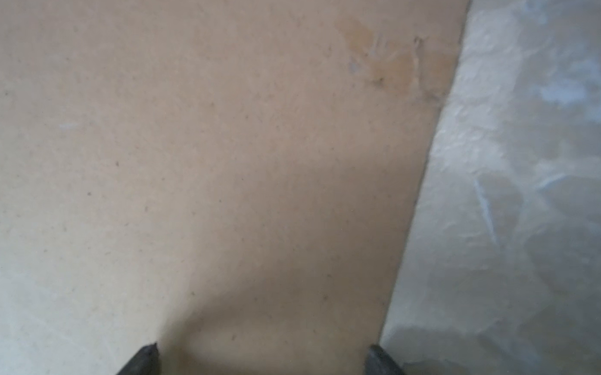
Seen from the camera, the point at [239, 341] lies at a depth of 9.8 cm.
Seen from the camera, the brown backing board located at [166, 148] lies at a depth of 9.8 cm.
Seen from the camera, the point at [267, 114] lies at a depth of 10.4 cm.
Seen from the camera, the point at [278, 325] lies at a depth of 10.0 cm.
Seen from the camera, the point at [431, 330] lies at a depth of 9.7 cm.
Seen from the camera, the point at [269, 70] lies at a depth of 10.5 cm.
